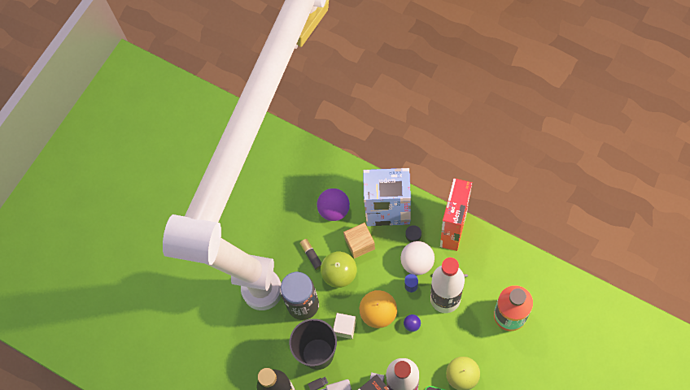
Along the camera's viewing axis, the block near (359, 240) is 198 cm out.
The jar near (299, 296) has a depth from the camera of 185 cm.
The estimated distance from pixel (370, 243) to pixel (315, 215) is 15 cm.
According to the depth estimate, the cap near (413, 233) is 201 cm from the camera.
